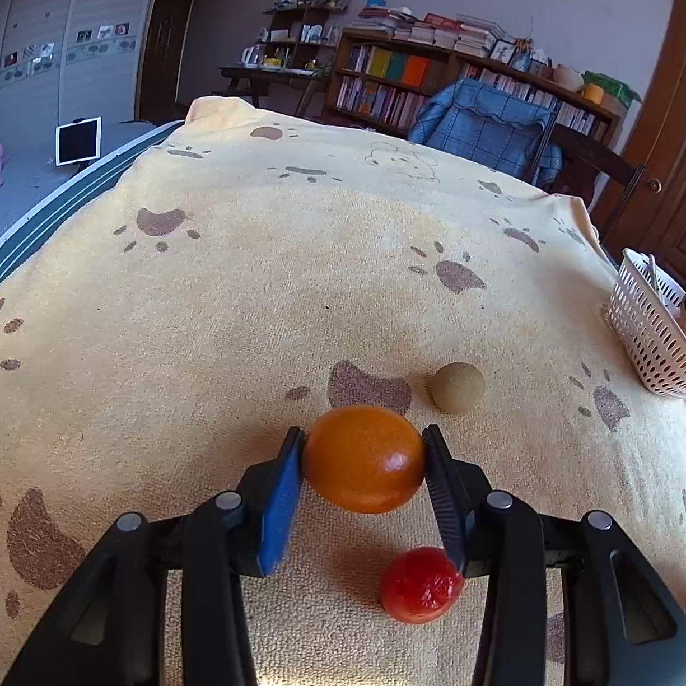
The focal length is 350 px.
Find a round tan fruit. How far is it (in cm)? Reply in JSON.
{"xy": [458, 388], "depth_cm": 16.3}
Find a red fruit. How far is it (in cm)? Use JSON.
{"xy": [420, 585], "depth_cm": 8.9}
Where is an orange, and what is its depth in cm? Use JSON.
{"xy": [364, 459], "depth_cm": 9.9}
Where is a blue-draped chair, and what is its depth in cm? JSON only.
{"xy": [490, 122], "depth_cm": 111.2}
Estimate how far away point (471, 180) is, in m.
0.453
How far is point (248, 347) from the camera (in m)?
0.167
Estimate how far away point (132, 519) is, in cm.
6.1
